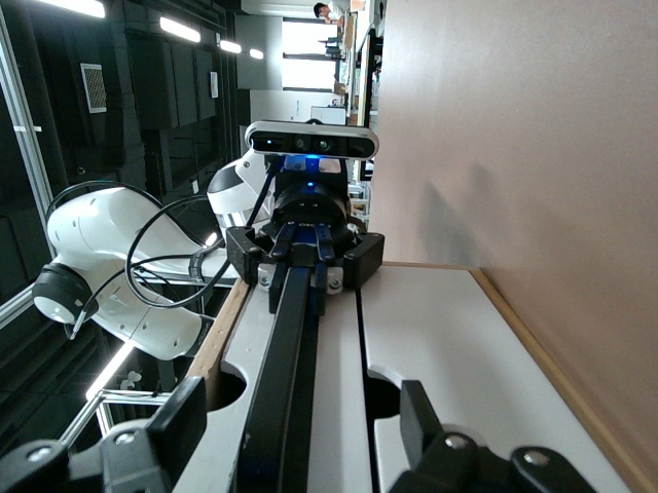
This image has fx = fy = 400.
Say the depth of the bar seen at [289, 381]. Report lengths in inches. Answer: about 6.2 inches
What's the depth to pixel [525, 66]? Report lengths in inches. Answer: about 11.3 inches
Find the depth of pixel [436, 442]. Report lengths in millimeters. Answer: about 110 millimeters
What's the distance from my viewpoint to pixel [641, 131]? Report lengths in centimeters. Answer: about 17.6 centimeters
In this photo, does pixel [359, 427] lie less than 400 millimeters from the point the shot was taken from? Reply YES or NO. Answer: YES
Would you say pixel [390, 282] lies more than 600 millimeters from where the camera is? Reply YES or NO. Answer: NO
